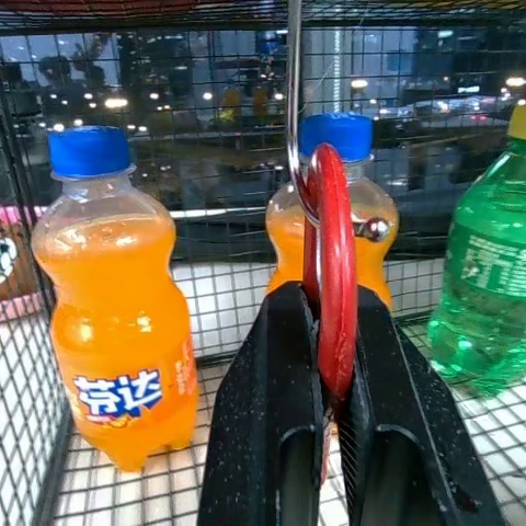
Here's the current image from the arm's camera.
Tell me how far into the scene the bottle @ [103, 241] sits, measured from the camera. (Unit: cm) The camera is 17.7 cm from the bottle @ [103, 241].
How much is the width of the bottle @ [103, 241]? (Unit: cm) It's about 5.8 cm across.
